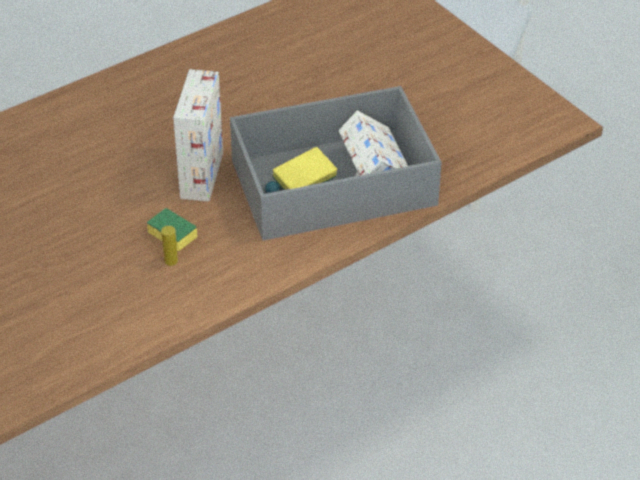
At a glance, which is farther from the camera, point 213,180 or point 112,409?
point 112,409

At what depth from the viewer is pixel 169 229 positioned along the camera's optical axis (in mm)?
2990

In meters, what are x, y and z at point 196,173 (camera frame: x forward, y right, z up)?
(3.123, -0.255, 0.137)

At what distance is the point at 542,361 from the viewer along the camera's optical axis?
3904mm

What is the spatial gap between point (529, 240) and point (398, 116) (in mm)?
1051

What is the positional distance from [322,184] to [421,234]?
1.246 metres

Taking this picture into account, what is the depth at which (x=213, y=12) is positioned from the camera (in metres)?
5.003

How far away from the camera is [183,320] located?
2929mm

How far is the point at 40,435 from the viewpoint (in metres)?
3.728

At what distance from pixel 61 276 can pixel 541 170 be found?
186.1cm

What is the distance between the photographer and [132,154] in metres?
3.282

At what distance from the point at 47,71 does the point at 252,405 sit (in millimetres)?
1526

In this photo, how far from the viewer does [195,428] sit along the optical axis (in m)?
3.744

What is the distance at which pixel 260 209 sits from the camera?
304.0cm

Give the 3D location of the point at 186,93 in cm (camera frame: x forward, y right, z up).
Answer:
(308.0, -27.2, 29.8)

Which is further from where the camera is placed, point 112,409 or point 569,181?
point 569,181

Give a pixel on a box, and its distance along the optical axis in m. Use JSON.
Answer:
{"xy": [198, 135], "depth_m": 3.050}

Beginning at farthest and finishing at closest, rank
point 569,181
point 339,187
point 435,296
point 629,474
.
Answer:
point 569,181 > point 435,296 > point 629,474 > point 339,187
